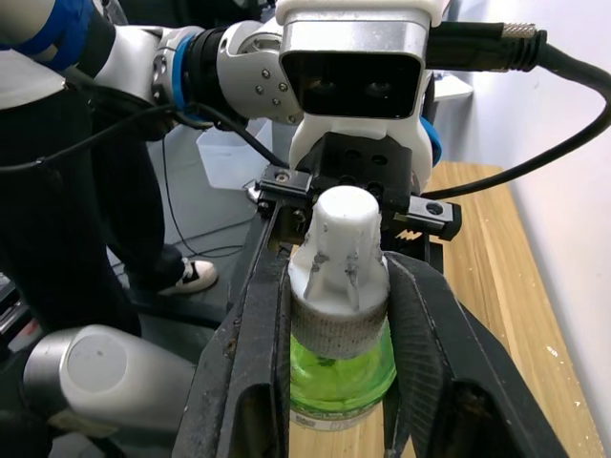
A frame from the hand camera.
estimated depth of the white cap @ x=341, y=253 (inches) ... 3.2
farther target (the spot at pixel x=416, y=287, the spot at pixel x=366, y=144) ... spot at pixel x=366, y=144
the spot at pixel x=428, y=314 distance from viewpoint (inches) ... 2.7
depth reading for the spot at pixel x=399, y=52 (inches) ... 3.8
